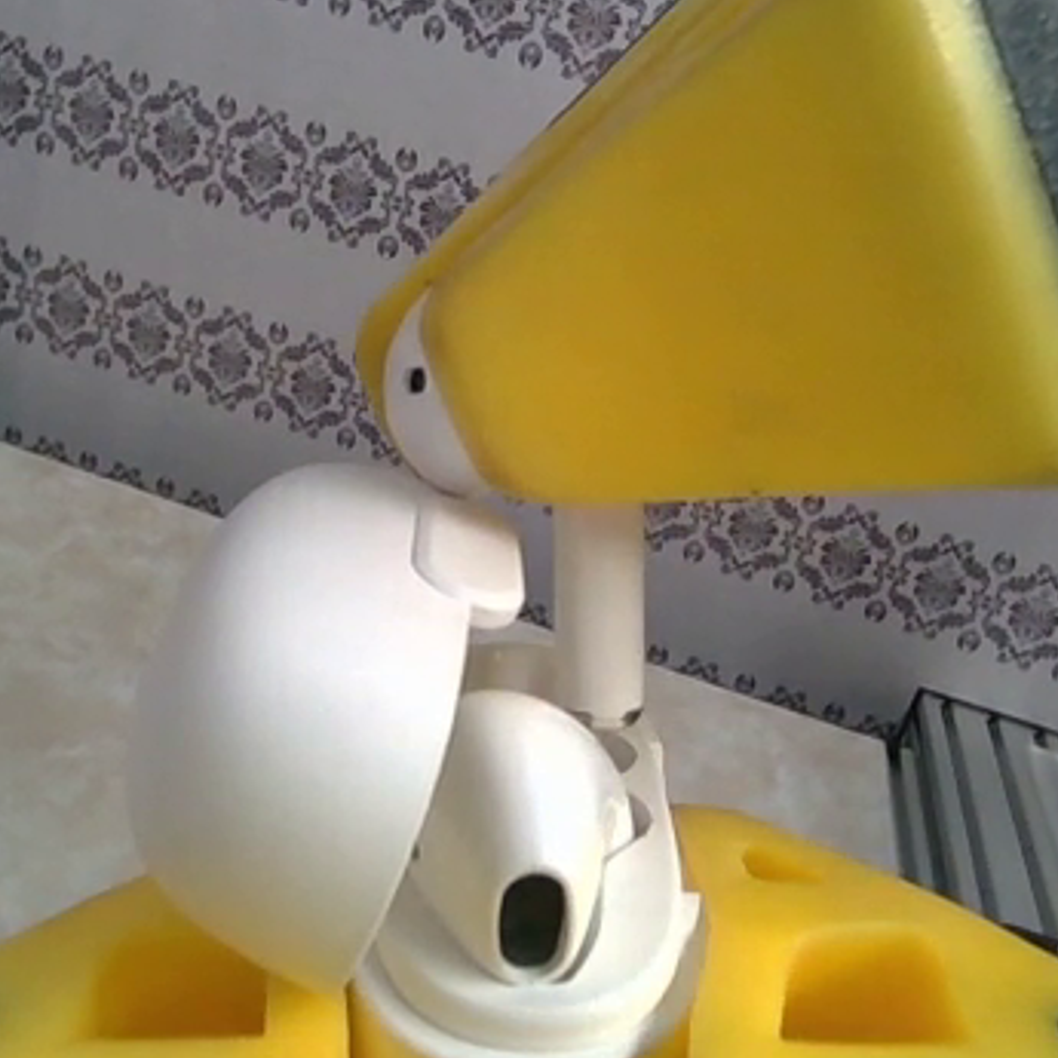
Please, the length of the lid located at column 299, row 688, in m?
0.032 meters.
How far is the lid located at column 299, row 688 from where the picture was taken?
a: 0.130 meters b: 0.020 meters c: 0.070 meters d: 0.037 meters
c
